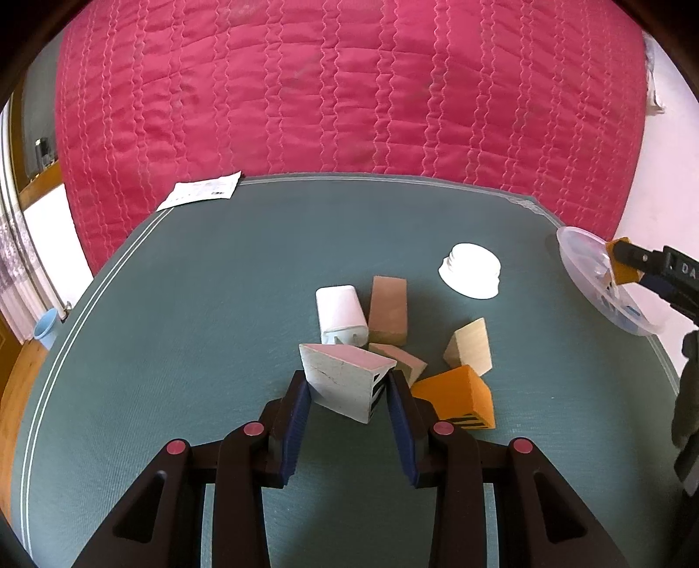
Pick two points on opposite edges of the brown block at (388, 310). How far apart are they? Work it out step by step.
Physical span ≈ 2.7 cm
Endpoints: (370, 309), (407, 312)
Apparent span = sqrt((407 - 370)^2 + (312 - 309)^2) = 37 px
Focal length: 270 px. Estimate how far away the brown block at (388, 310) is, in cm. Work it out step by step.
Distance from the camera = focal length * physical span / apparent span = 270 * 2.7 / 37 = 19.7 cm
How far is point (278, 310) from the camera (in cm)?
20.5
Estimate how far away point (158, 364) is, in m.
0.158
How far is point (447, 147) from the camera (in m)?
0.444
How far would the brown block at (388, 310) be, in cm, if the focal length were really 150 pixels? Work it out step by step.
Distance from the camera = focal length * physical span / apparent span = 150 * 2.7 / 37 = 10.9 cm
